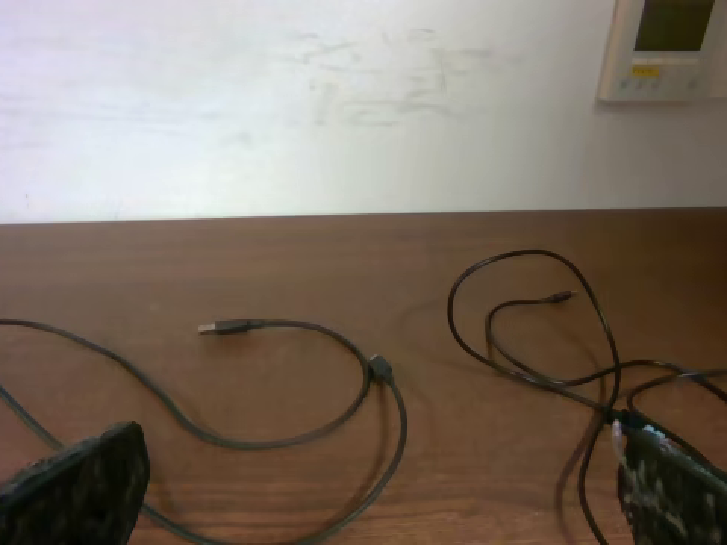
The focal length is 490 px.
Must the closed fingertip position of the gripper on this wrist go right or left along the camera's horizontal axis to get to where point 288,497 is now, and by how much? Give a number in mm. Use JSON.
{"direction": "left", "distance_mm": 46}

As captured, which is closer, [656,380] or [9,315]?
[656,380]

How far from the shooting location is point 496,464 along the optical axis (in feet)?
0.97

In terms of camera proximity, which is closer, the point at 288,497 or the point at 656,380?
the point at 288,497

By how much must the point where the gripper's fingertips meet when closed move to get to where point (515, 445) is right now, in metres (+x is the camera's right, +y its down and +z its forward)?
(0.092, 0.075, 0.212)

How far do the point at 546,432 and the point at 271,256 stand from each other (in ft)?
1.10

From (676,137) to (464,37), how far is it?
0.31 m

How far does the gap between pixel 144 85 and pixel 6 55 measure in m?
0.14

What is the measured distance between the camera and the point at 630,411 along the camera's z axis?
0.33 meters

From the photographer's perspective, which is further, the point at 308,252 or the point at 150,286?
the point at 308,252

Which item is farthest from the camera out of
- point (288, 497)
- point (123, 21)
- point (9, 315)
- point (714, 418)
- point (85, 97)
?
point (85, 97)

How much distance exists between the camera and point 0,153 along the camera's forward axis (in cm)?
58.1

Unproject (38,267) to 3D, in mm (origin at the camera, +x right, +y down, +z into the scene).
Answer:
(-335, -5, 521)

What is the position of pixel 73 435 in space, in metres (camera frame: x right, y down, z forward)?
(-0.185, 0.104, 0.322)

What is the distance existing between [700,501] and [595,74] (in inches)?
24.01

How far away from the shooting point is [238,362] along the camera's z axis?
0.38 meters

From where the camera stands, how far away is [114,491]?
0.282ft

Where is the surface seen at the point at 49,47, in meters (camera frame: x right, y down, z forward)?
(-0.330, -0.237, 0.529)

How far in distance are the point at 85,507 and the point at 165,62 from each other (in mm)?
559

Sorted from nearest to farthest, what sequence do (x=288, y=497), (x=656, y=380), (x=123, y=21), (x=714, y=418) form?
(x=288, y=497) → (x=714, y=418) → (x=656, y=380) → (x=123, y=21)

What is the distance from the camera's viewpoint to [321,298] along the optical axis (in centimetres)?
46.0

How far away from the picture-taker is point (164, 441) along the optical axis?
1.037ft

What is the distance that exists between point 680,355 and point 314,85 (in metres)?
0.45

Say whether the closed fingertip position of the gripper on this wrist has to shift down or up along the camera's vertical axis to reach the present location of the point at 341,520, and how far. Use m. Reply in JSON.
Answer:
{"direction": "down", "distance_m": 0.099}

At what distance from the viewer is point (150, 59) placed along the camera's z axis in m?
0.54

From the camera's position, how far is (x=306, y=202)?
0.63 m

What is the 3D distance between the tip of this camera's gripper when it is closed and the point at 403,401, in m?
0.25
